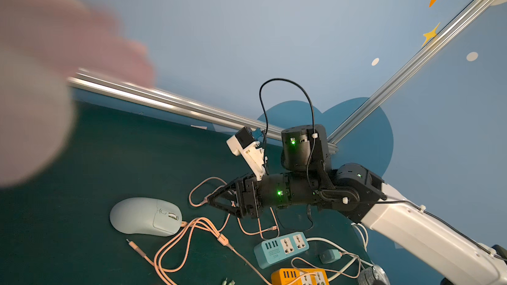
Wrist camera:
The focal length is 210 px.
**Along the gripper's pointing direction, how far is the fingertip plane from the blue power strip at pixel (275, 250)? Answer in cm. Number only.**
27.3

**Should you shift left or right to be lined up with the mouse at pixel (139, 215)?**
left

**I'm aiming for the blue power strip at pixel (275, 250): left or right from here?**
right

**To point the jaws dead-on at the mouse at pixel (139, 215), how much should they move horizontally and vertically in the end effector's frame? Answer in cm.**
20.4 to the left, then 12.7 down

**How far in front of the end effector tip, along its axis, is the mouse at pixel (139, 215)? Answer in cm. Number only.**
20.3

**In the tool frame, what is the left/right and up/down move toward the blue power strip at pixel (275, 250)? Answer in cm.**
2.0 to the right, then 27.6 down

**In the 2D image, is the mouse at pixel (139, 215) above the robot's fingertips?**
yes

